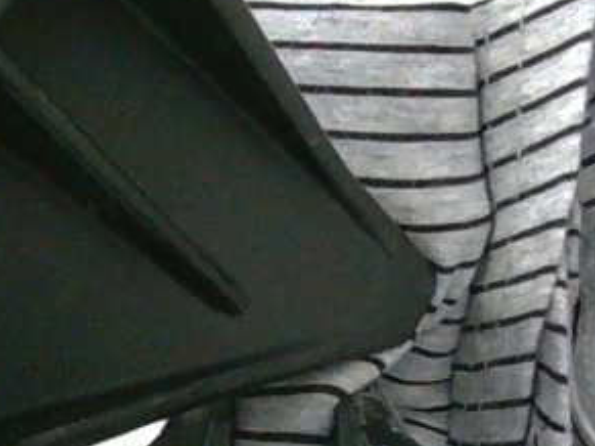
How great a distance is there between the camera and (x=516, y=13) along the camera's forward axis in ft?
0.403

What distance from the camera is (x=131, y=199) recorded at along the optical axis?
95 millimetres

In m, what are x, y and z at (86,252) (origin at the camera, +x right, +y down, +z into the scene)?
(-0.023, 0.003, 0.099)

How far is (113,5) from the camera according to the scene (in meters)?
0.096

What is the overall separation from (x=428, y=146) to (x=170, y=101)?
4.1 cm

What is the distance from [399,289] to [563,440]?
0.031 m

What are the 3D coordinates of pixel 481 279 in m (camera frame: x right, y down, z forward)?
(0.027, 0.008, 0.128)

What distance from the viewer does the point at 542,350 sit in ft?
0.401

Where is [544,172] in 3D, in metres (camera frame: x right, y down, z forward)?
(0.034, -0.007, 0.122)

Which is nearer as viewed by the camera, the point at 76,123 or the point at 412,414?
the point at 76,123

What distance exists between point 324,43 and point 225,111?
0.028 meters

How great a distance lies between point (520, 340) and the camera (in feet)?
0.406

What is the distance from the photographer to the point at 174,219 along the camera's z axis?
0.103 m

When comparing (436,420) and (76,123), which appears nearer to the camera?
(76,123)

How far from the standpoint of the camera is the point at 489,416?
0.127m

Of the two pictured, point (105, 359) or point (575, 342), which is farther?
point (575, 342)

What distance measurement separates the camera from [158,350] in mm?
105

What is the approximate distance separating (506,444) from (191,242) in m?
0.056

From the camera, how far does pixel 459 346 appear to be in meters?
0.130

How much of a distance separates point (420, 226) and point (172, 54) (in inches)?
1.77
